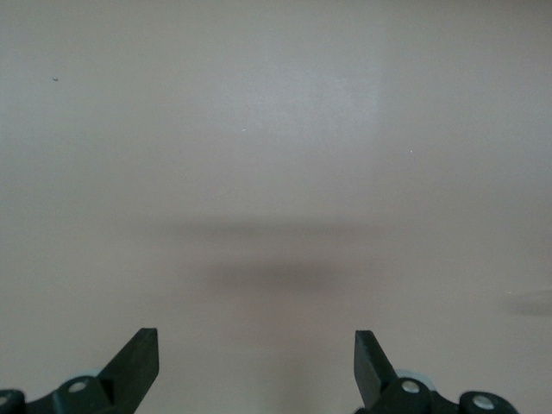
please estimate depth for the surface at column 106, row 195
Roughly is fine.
It's about 56 cm away.

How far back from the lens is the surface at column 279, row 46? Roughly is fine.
About 51 cm from the camera.

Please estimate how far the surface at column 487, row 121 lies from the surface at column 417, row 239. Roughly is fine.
My estimate is 22 cm.

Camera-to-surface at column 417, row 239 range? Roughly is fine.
About 56 cm from the camera.

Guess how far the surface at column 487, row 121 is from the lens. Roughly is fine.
53 cm, roughly.

